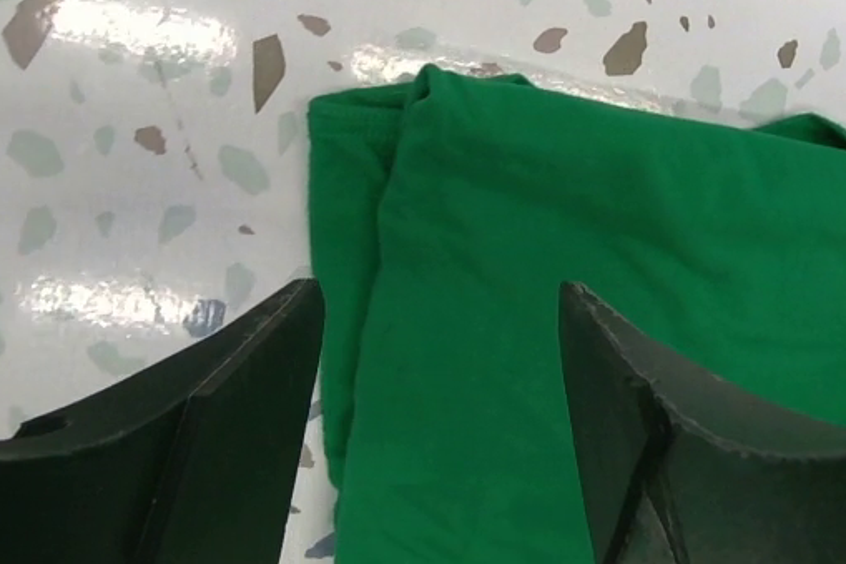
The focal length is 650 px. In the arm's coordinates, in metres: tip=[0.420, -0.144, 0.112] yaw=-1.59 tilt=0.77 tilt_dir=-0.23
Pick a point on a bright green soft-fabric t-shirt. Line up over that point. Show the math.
Bright green soft-fabric t-shirt: at (783, 252)
Where the gripper would land: (401, 236)
Error right in the picture ≈ 0.147 m
Error up in the picture ≈ -0.009 m
Picture right, in the arm's axes = (cos(yaw), sin(yaw)) = (cos(-1.59), sin(-1.59)) = (-0.019, -1.000)
Picture up, in the arm's axes = (-sin(yaw), cos(yaw)) = (1.000, -0.019)
Move = error right × picture right + error up × picture up = 0.147 × (-0.019, -1.000) + (-0.009) × (1.000, -0.019) = (-0.012, -0.147) m
Target = tip + move = (0.420, -0.144) + (-0.012, -0.147) = (0.408, -0.291) m
Length of the move = √((-0.012)² + (-0.147)²) = 0.147 m
Lined up before moving (within 0.02 m)? 0.147 ≥ 0.02, so no
